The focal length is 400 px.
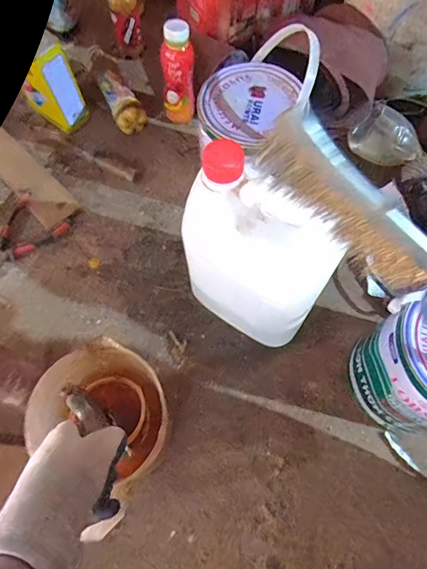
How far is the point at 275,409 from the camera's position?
589 mm

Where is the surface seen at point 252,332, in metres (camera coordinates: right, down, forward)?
(0.058, 0.071, 0.589)

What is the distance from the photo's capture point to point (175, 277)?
2.230 ft

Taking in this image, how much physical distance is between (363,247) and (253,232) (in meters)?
0.188

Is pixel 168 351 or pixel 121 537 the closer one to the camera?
pixel 121 537

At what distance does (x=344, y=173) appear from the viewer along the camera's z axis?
7.87 inches

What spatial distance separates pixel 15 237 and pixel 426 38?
79.2cm

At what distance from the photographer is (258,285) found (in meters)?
0.448

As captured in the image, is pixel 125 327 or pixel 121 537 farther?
pixel 125 327

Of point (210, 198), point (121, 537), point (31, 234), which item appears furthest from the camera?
point (31, 234)

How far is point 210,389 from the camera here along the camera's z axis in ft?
1.974

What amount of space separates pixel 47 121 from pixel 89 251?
1.083 ft

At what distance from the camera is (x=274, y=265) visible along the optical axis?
1.413ft

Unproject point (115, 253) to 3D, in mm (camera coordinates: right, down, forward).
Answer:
(-169, -53, 689)

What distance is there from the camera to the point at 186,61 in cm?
69.2

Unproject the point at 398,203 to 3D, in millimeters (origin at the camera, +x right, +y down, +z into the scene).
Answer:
(317, -138, 681)

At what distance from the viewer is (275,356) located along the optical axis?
615mm

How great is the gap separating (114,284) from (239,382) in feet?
0.859

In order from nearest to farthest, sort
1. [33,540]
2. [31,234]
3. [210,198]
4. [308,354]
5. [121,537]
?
[33,540]
[210,198]
[121,537]
[308,354]
[31,234]

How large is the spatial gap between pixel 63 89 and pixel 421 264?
2.364 feet

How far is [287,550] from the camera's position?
0.523m

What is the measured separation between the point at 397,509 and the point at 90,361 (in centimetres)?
45.2

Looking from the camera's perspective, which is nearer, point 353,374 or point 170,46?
point 353,374
